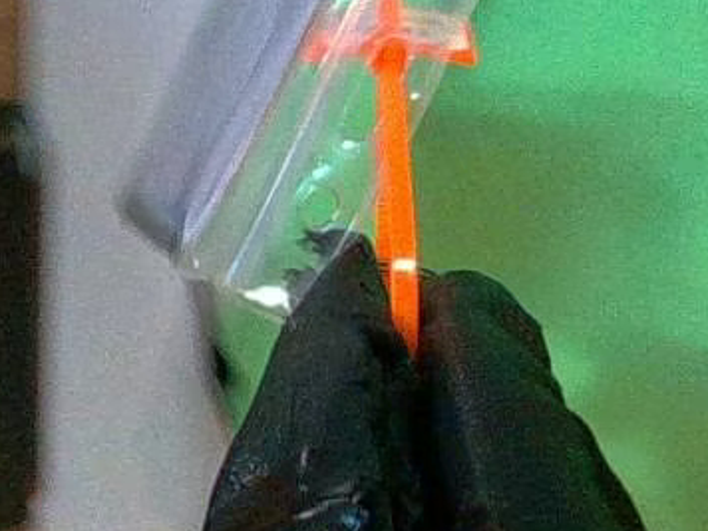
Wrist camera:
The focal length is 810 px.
For the log: distance between the surface at 249,221 and the key tag at 331,88, in millimetres? Leave out the unit.
23
Given the key tag at 331,88 and the surface at 325,374, return the one closer to the camera.
surface at 325,374
Which one is deeper in the image, the surface at 299,52 or the surface at 531,349?
surface at 299,52
